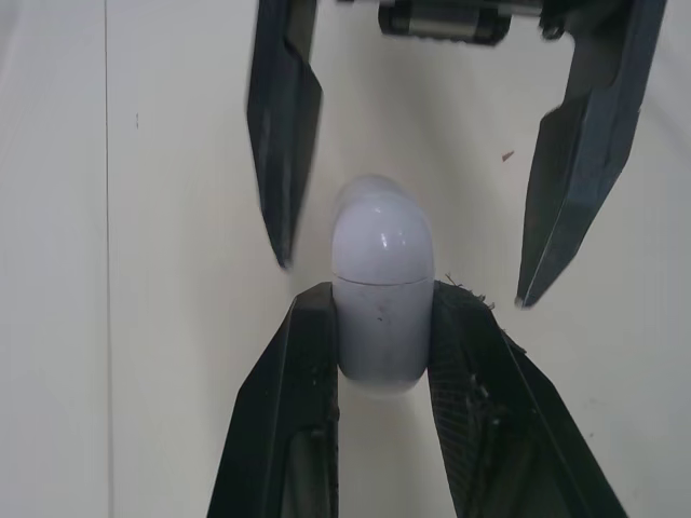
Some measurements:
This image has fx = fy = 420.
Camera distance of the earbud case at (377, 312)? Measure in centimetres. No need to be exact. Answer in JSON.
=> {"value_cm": 8}
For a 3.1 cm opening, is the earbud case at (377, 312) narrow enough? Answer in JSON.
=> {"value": true}
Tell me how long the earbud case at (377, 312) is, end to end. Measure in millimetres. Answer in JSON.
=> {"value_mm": 42}
